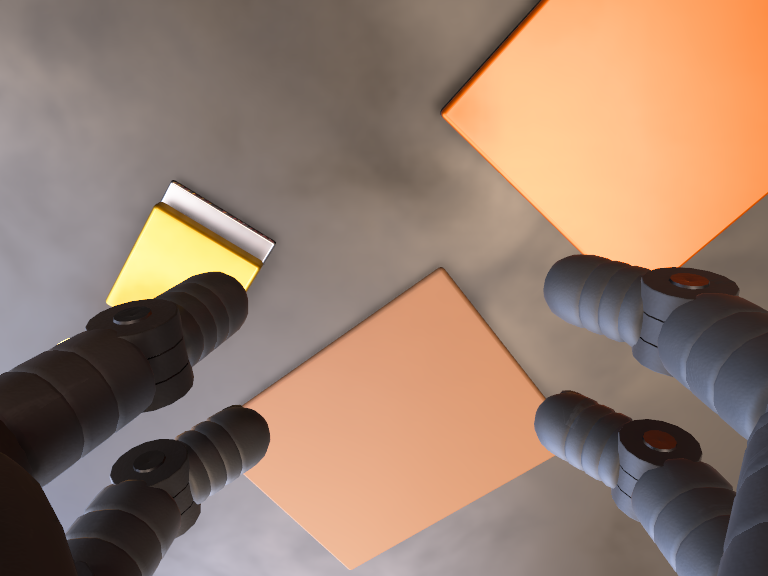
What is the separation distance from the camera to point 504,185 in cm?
22.8

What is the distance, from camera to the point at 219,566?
1.035ft

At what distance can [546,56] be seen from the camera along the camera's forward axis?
0.199 m

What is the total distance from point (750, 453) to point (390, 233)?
0.181 metres

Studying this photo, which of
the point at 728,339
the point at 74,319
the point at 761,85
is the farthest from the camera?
the point at 74,319

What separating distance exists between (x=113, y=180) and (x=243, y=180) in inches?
2.15

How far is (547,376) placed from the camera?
26.4 centimetres

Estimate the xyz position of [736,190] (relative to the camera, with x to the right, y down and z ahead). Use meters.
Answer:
(0.141, -0.039, 0.218)

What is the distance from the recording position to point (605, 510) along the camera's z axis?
0.974 ft

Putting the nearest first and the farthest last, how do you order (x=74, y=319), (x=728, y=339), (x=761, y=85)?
(x=728, y=339) → (x=761, y=85) → (x=74, y=319)

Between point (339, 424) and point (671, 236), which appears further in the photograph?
point (339, 424)

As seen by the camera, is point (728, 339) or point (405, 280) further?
point (405, 280)

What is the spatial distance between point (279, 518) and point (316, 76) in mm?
230

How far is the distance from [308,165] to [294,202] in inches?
0.67

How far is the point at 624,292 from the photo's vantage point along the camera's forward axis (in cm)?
10.6

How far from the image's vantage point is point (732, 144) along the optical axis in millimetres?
211

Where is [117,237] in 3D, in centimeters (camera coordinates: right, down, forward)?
(-11.6, -2.2, 23.8)

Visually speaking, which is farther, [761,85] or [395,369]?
[395,369]

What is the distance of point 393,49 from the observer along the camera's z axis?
20.8 centimetres

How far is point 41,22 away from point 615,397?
0.967 ft

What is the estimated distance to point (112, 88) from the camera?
21.4 centimetres

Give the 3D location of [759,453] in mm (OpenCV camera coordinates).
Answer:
(44, 19, 64)
